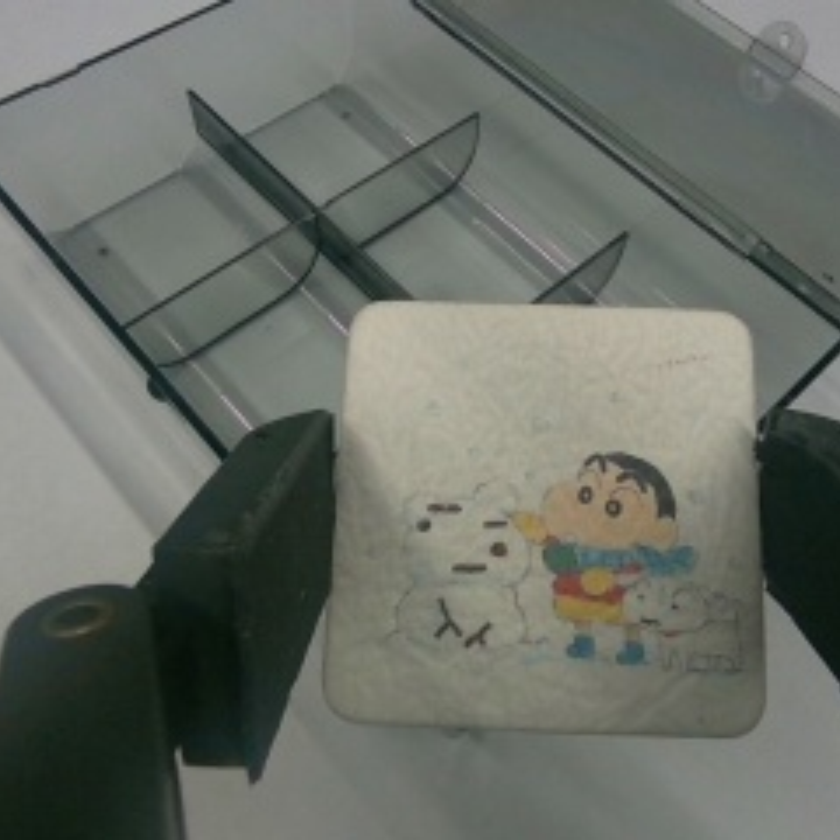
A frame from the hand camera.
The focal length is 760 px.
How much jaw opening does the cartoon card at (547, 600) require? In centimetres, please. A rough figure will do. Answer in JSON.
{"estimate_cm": 5}

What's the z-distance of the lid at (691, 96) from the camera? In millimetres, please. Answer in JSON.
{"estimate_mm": 269}

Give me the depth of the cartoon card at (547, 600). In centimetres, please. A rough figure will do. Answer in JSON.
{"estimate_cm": 9}

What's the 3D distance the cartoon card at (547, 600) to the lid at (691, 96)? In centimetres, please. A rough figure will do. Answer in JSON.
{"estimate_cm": 23}

